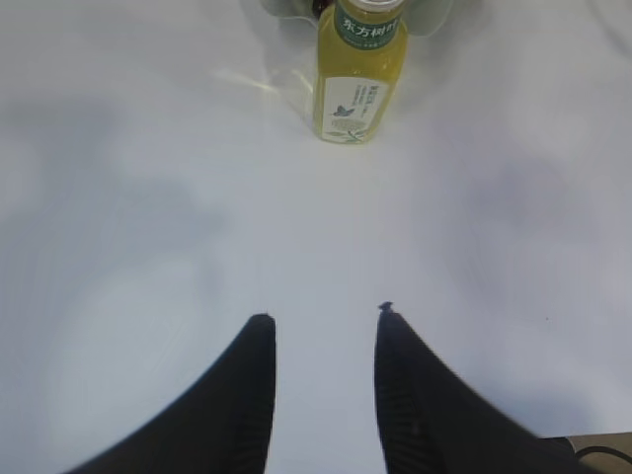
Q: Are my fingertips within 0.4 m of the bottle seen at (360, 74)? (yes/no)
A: Yes.
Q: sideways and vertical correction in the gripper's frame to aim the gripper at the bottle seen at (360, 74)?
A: Right 0.026 m, up 0.047 m.
